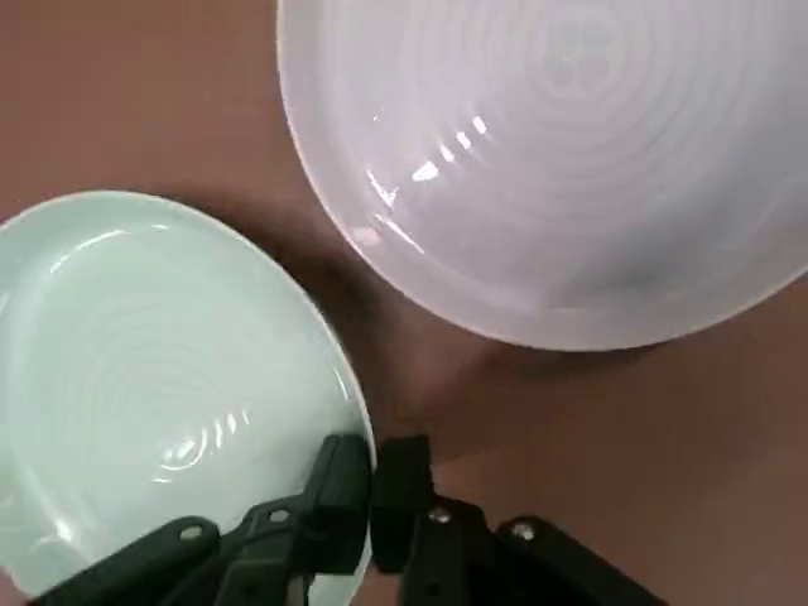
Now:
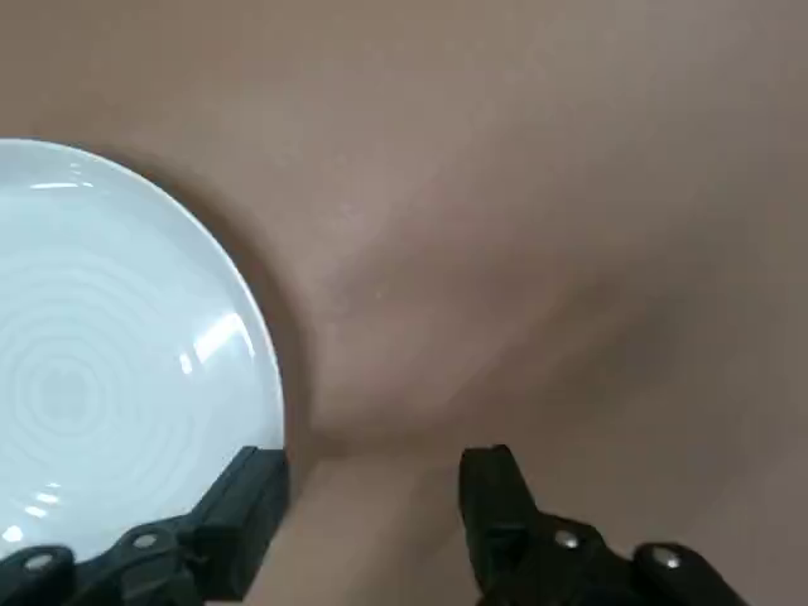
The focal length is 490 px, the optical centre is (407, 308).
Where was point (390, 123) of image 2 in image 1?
out of view
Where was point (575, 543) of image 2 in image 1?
on the gripper
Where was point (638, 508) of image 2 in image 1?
out of view
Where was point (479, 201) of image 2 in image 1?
out of view
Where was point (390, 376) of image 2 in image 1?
out of view
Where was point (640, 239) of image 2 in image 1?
out of view
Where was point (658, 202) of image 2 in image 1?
out of view
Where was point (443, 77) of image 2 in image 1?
out of view
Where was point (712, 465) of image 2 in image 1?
out of view
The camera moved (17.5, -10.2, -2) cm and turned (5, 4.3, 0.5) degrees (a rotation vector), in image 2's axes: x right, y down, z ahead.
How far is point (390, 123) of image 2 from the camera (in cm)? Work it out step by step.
Same point in image 1: out of view, so can't triangulate
Depth by eye ≈ 16.7 cm
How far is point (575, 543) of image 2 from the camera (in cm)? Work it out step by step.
Same point in image 1: it moves with the camera, so can't triangulate
Depth by eye ≈ 9.5 cm
